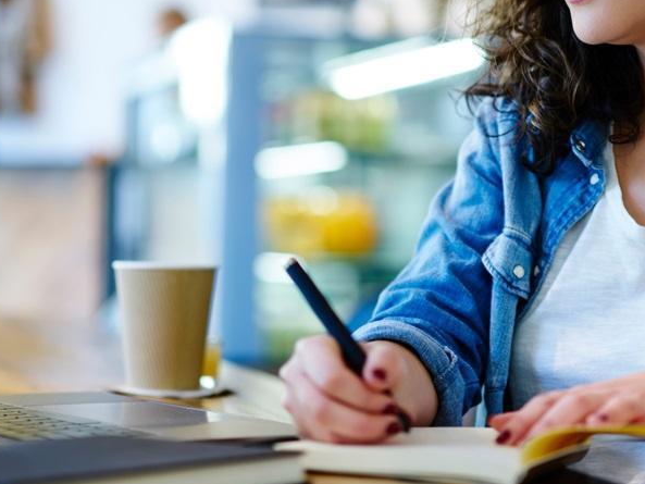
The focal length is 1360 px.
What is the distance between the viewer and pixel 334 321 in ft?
3.31

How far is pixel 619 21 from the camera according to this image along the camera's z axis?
135cm

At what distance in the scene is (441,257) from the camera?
1411mm

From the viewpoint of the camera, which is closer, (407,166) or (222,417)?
(222,417)

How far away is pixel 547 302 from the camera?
1384mm

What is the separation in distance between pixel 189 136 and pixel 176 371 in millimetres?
2907

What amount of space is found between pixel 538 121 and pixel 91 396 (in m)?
0.54

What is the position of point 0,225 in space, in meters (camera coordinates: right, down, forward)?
(-1.57, -0.08, 6.73)

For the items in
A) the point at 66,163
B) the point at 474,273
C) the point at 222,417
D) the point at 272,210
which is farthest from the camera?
the point at 66,163

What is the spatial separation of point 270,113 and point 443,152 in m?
0.54

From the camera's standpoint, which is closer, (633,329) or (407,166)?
(633,329)

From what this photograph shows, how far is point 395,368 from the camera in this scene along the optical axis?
45.6 inches

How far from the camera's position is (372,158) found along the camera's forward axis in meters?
4.00

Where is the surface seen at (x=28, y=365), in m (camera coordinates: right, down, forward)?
(-0.35, 0.15, 1.65)

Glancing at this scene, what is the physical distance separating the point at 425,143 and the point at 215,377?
2523 mm

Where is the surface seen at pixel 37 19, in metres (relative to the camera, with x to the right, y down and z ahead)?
(-1.65, -1.29, 7.91)

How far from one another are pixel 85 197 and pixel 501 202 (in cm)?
548

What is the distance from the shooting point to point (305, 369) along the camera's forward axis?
1.04 m

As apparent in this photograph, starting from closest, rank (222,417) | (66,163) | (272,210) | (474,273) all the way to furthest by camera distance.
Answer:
1. (222,417)
2. (474,273)
3. (272,210)
4. (66,163)

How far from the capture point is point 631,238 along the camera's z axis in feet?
4.43

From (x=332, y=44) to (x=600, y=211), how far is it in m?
2.58

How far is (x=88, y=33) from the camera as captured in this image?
785 cm

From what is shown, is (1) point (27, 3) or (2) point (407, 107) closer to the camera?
(2) point (407, 107)
